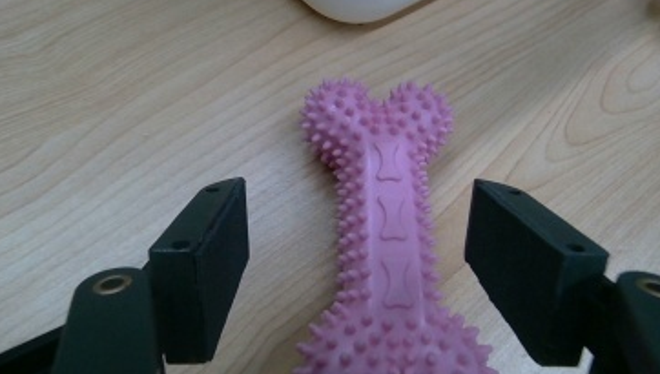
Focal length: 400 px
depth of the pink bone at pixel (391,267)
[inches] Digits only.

4.7

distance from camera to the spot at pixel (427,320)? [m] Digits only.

0.114

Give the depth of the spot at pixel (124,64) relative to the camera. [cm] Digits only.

17.6

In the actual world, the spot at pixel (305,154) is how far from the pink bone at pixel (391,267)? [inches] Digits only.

2.6

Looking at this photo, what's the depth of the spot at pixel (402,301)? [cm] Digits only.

11.5

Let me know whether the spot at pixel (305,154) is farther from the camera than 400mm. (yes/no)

no

